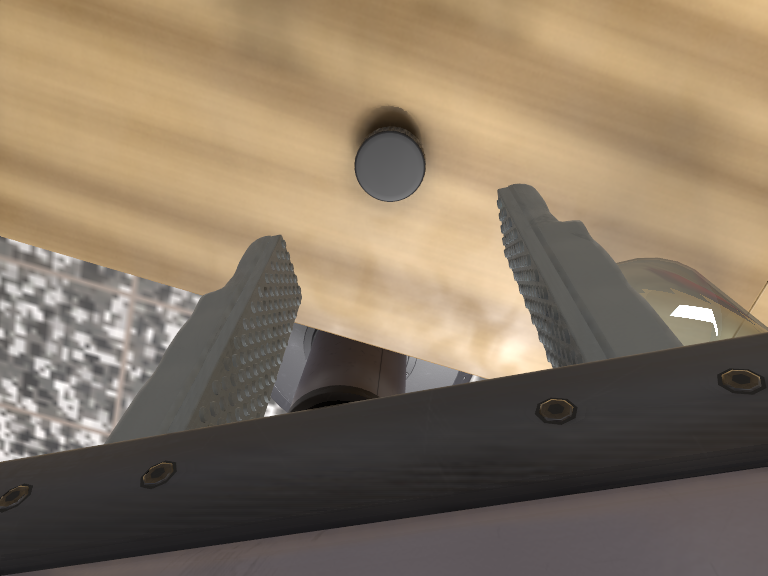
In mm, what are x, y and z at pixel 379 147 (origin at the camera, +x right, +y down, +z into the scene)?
(-2, -64, 259)

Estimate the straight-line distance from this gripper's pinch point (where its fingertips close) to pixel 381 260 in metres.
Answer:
0.111

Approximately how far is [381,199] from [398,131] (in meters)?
0.032

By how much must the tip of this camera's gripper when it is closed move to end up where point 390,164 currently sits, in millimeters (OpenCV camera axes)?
(-1, -43, 76)

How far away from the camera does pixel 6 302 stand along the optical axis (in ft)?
4.268

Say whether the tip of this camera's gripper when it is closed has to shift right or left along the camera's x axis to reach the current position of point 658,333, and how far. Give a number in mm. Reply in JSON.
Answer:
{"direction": "right", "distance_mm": 41}

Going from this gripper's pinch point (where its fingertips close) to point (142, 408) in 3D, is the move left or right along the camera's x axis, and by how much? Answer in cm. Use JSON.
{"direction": "left", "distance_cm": 4.9}

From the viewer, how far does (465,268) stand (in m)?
0.296

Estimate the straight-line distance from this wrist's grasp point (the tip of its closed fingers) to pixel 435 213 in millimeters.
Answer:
105

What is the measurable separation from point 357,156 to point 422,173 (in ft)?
0.101

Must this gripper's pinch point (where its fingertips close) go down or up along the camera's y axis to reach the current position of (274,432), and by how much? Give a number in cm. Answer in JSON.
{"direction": "down", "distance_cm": 3.3}

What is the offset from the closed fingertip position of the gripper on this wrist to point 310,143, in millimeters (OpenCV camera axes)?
(-39, -56, 90)

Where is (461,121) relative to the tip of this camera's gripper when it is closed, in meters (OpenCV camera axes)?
(0.033, -0.064, 0.082)

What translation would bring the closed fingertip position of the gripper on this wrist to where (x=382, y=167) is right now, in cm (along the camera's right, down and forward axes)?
(-0.4, -4.1, 7.7)

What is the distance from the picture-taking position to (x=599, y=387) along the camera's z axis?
0.069 meters

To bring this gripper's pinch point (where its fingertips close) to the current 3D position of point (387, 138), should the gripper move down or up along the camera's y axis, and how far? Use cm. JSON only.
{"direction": "up", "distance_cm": 5.3}

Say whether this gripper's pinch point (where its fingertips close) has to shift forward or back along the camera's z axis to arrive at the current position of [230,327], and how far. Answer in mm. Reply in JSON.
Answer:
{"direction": "back", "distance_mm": 53}

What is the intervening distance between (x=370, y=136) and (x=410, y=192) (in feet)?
0.102

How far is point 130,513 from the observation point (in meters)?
0.068

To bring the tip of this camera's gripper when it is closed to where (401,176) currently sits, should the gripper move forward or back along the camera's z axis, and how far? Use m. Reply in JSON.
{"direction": "forward", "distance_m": 0.078}
